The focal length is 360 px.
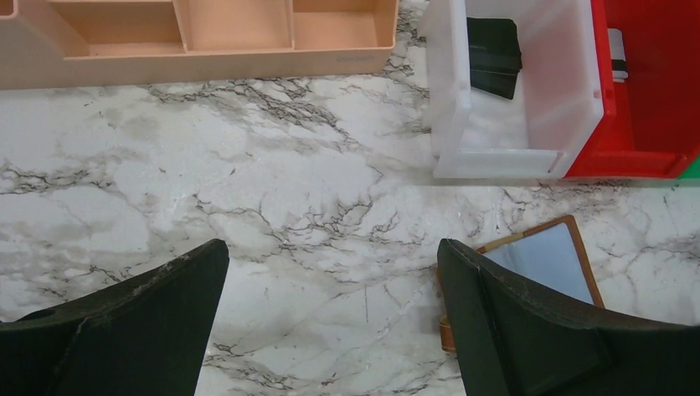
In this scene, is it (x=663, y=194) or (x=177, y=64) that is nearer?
(x=177, y=64)

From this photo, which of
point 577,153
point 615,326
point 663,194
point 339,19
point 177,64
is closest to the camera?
point 615,326

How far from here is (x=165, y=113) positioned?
30.0cm

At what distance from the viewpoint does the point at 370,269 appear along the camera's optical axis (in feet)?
1.014

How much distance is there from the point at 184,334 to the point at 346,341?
0.209 meters

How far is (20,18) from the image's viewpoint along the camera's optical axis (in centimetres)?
21.2

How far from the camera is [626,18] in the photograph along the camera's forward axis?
36.6 cm

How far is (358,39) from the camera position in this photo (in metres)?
0.335

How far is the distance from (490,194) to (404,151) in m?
0.091

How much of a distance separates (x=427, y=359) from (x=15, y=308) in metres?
0.318

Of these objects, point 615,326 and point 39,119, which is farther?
point 39,119

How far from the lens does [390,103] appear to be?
0.334 m

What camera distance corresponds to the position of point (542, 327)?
0.234 feet

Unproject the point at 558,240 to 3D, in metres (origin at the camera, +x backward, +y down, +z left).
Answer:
(-0.341, 0.041, -0.199)

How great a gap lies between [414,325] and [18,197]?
32.7 cm

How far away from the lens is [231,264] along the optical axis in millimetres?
291

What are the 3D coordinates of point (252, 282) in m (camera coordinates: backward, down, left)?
(-0.292, 0.068, 0.079)

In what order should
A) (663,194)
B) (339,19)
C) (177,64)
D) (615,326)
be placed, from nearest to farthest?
1. (615,326)
2. (177,64)
3. (339,19)
4. (663,194)

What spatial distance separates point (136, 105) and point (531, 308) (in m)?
0.322

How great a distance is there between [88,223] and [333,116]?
21.4 centimetres

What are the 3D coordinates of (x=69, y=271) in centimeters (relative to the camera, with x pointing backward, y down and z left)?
(-27.2, 5.6, 21.2)

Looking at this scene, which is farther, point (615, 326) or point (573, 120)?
point (573, 120)

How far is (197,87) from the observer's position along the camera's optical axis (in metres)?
0.307
